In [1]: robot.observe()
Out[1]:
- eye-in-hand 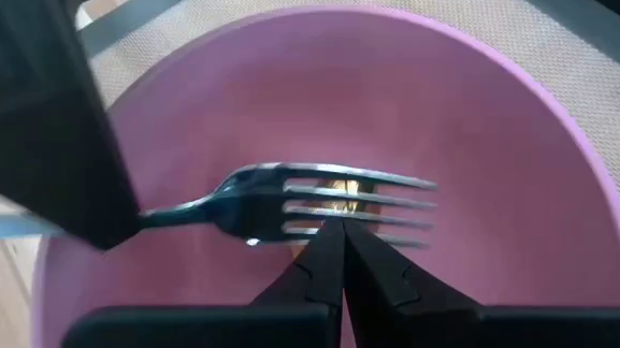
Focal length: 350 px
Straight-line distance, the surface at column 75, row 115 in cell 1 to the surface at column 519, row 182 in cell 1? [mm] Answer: Around 119 millimeters, point to point.
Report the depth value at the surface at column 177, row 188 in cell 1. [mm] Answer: Roughly 128 millimeters.
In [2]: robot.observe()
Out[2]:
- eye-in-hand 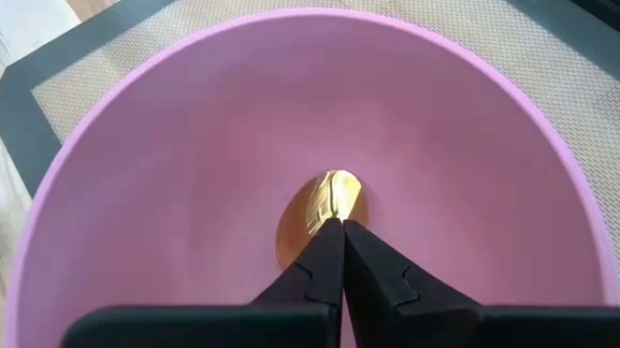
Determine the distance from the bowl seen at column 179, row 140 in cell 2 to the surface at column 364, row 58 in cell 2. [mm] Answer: Best guess: 69 millimeters.
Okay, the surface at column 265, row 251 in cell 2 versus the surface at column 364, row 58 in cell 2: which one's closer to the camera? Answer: Going with the surface at column 364, row 58 in cell 2.
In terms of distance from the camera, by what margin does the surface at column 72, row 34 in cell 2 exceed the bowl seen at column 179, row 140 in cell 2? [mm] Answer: Around 92 millimeters deeper.
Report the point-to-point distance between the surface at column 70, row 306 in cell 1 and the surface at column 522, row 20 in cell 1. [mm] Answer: It comes to 243 millimeters.
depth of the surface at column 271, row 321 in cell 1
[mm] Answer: I'd say 36 millimeters.
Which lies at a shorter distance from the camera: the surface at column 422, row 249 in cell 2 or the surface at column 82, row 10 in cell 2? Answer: Looks like the surface at column 422, row 249 in cell 2.
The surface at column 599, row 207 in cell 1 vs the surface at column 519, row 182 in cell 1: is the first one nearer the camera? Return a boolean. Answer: true
